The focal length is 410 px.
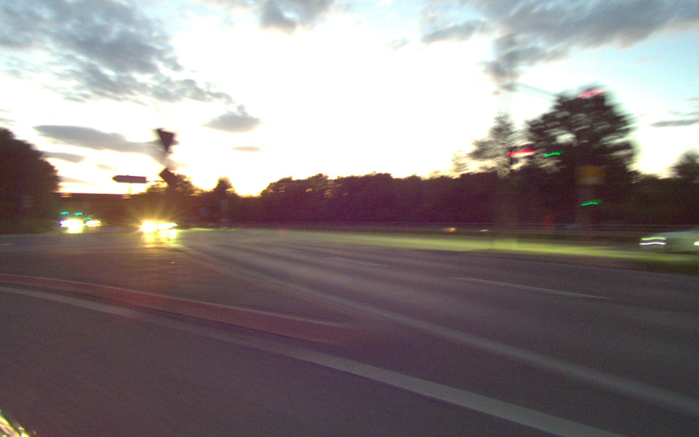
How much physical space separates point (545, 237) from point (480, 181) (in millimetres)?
12198

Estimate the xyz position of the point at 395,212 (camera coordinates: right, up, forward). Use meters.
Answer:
(5.58, 0.66, 50.85)

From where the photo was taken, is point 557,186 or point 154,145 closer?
point 154,145

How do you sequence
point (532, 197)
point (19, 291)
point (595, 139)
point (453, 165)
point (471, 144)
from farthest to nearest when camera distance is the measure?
point (471, 144), point (453, 165), point (532, 197), point (595, 139), point (19, 291)

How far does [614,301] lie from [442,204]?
37.1 meters

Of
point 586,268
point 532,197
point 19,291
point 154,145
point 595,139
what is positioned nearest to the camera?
point 154,145

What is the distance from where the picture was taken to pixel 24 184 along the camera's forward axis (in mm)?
54515

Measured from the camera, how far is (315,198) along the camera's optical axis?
224 feet

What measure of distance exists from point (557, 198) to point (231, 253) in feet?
87.9

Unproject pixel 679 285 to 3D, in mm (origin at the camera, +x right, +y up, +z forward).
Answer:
(6061, -1189, 7808)

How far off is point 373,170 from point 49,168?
168ft

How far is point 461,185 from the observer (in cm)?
4125

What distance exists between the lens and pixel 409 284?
27.7 ft

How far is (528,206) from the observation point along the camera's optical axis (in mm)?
38044

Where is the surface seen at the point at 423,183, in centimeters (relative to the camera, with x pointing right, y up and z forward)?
(747, 346, 4223)

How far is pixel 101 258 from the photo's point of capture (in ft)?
44.1

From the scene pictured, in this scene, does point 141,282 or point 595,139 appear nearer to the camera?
point 141,282

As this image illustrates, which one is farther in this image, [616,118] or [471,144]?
[471,144]

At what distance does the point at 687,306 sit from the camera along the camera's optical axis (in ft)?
20.1

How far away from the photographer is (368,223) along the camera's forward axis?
54080mm

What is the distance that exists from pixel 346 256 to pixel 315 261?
5.21 ft

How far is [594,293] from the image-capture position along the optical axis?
719 cm

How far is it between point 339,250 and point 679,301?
42.0 feet
